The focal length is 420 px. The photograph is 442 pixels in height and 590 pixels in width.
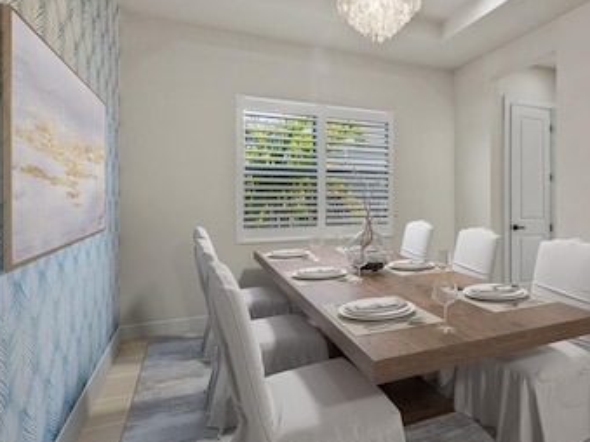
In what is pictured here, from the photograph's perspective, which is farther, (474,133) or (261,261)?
(474,133)

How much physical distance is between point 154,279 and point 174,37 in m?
2.12

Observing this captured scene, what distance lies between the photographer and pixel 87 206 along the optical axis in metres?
2.52

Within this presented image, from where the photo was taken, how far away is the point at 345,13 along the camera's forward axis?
2661mm

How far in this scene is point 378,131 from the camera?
14.3 feet

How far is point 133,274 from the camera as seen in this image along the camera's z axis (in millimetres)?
3914

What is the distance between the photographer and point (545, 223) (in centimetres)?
431

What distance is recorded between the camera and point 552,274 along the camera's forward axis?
2041 mm

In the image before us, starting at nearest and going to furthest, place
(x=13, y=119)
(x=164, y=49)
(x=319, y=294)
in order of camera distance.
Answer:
(x=13, y=119) → (x=319, y=294) → (x=164, y=49)

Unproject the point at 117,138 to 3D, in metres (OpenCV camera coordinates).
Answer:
(-1.37, -0.68, 3.68)

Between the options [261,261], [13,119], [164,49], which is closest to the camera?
[13,119]

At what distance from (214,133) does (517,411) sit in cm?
325

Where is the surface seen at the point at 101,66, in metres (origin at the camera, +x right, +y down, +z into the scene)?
(-1.22, -1.03, 2.99)

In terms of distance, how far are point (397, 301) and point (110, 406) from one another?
1.90 meters

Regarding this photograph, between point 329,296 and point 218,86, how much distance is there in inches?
104

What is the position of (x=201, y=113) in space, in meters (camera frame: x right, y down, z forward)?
(-0.79, -0.98, 3.95)

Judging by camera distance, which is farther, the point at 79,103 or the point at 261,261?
the point at 261,261

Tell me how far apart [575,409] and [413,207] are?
2.96 m

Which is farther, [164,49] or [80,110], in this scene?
[164,49]

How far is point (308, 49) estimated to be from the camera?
4120 millimetres

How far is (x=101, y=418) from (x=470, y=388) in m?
2.00

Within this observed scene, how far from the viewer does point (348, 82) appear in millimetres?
4229

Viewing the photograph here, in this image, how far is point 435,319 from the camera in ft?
5.26
